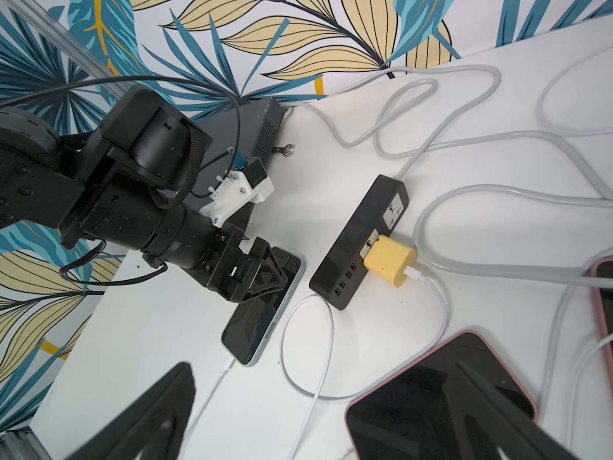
What's the distance to pixel (160, 446) from the camera position in cm? Tell me briefly. Answer: Somewhere near 8.2 centimetres.
Guess how far pixel (480, 324) is from the lens. Measure in cm. Tell me briefly. Answer: Around 23.9 centimetres.
Is the camera more than 27 centimetres away from pixel (55, 122)? Return a boolean. Answer: True
Of the two, pixel (356, 290) and pixel (368, 140), which is closest to the camera? Tell me briefly. Answer: Pixel (356, 290), it seems.
Tell me if pixel (552, 422) is farther away than pixel (293, 29). Return a boolean. Answer: False
How far is pixel (368, 140) to pixel (55, 122) in cm? Tell me briefly. Answer: Around 70.5 centimetres, point to point.
